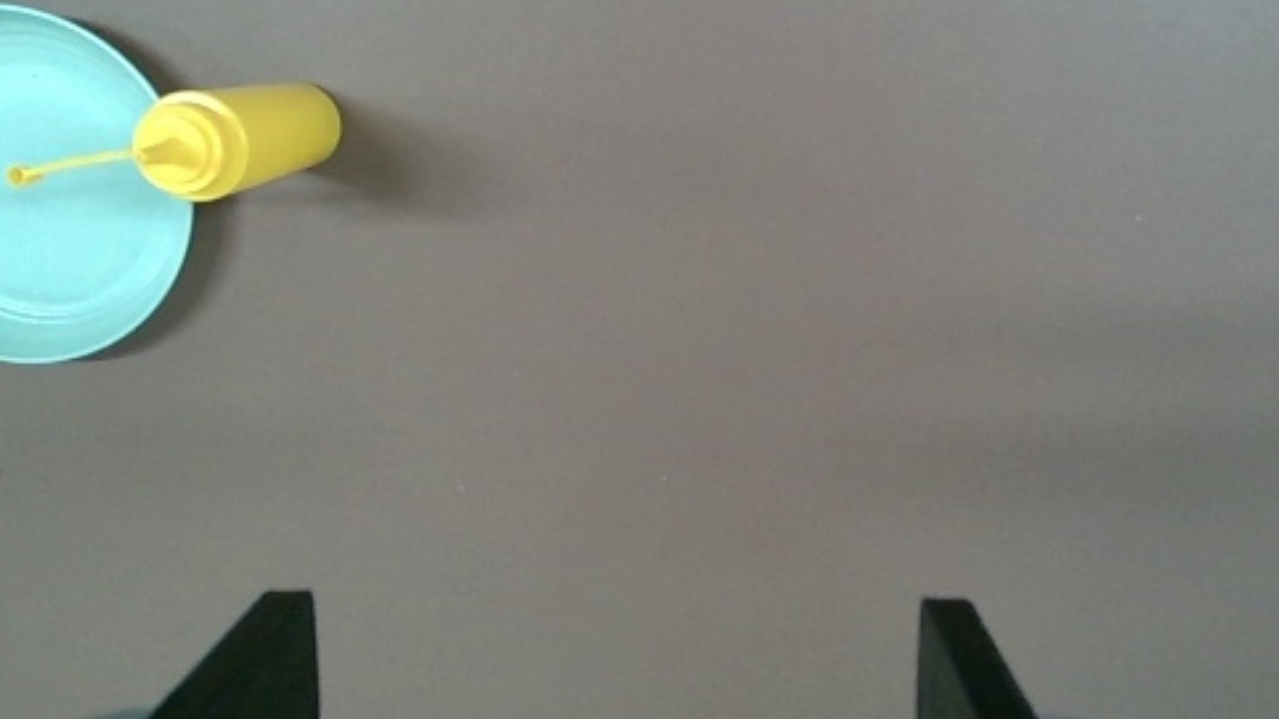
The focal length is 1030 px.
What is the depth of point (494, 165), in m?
0.576
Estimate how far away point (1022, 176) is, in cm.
57.9
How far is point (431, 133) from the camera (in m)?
0.573
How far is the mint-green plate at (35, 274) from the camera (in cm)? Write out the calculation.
Physical span ≈ 19.8 cm
Edges: (15, 6), (15, 362)
Span in pixels = 362 − 6 = 356 px
Distance = focal length × physical span / span in pixels = 1030 × 19.8 / 356 = 57.3 cm
